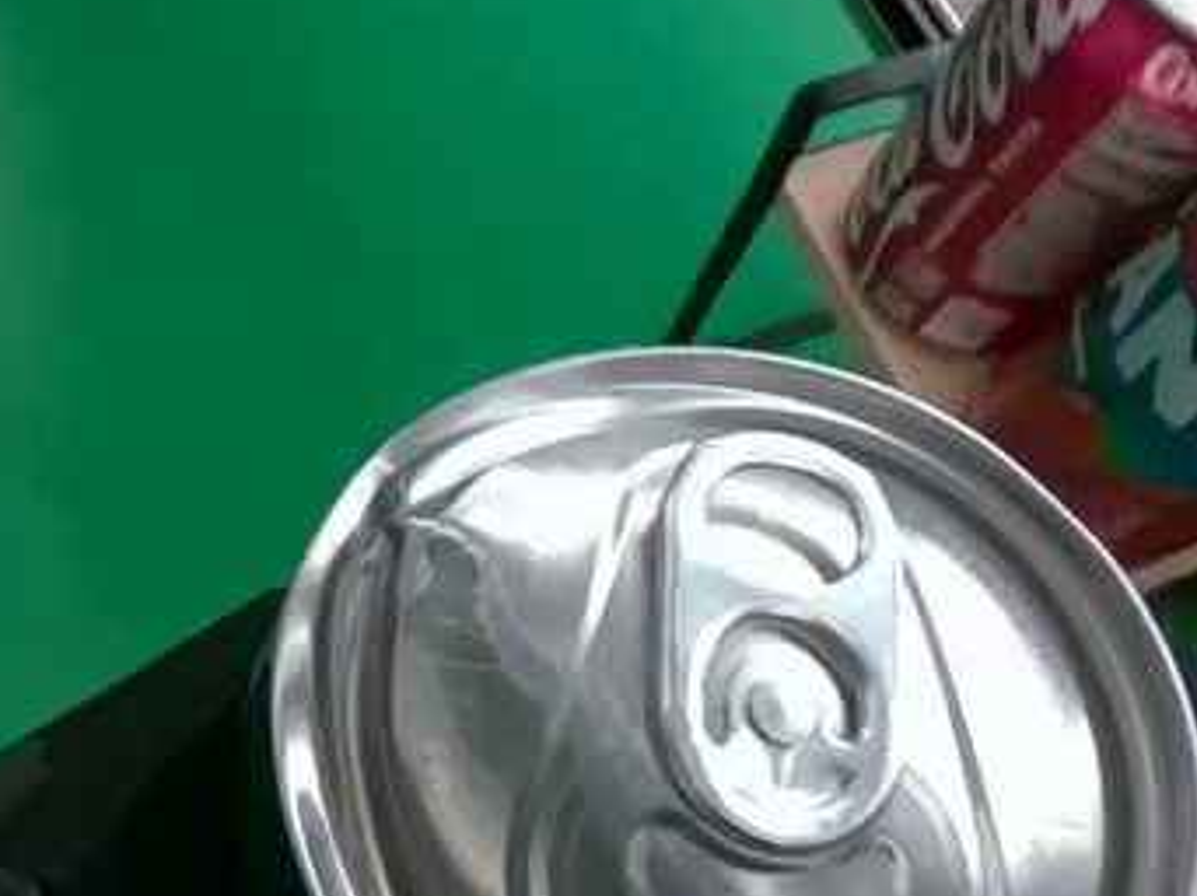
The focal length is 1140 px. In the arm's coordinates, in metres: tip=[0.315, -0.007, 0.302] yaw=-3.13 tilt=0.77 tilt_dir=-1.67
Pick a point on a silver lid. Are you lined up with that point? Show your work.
Silver lid: at (736, 743)
Going straight down, the gripper lands at: (689, 647)
Error right in the image ≈ -0.005 m (as if seen from straight overhead; perspective puts the point's pixel right of the landing spot)
Error up in the image ≈ -0.016 m
Image right, in the arm's axes = (cos(yaw), sin(yaw)) = (cos(-3.13), sin(-3.13)) = (-1.000, -0.012)
Image up, in the arm's axes = (-sin(yaw), cos(yaw)) = (0.012, -1.000)
Move = error right × image right + error up × image up = -0.005 × (-1.000, -0.012) + (-0.016) × (0.012, -1.000) = (0.005, 0.016) m
Target = tip + move = (0.315, -0.007) + (0.005, 0.016) = (0.320, 0.009) m
Length of the move = √(0.005² + 0.016²) = 0.017 m
Lined up (within 0.02 m)? 0.017 < 0.02, so yes
